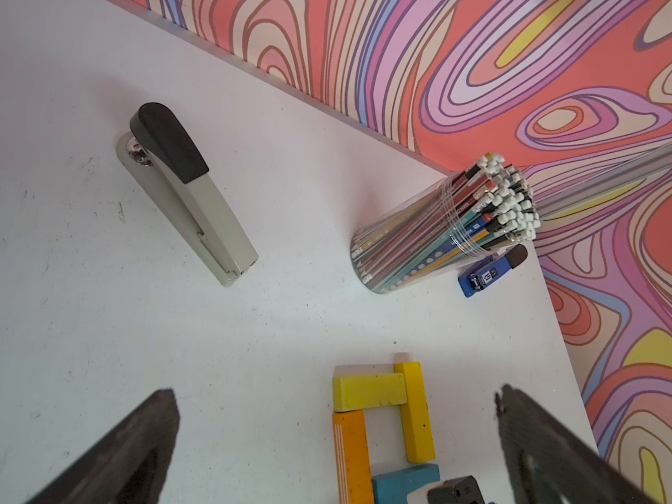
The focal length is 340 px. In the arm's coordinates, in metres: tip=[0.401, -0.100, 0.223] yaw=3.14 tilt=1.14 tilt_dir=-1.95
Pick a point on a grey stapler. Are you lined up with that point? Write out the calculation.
Grey stapler: pixel (158, 153)
Spot straight below the gripper: (156, 424)
Error right in the picture ~ -0.052 m
Error up in the picture ~ 0.167 m
Picture right, in the arm's axes = (cos(yaw), sin(yaw)) = (cos(3.14), sin(3.14)) = (-1.000, 0.002)
Picture up, in the arm's axes = (-sin(yaw), cos(yaw)) = (-0.002, -1.000)
Move = error right * picture right + error up * picture up = -0.052 * (-1.000, 0.002) + 0.167 * (-0.002, -1.000) = (0.052, -0.167) m
Target = tip + move = (0.401, -0.100) + (0.052, -0.167) = (0.453, -0.267) m
Length of the move = sqrt(0.052**2 + (-0.167)**2) = 0.175 m
Lined up (within 0.02 m)? 0.175 >= 0.02, so no
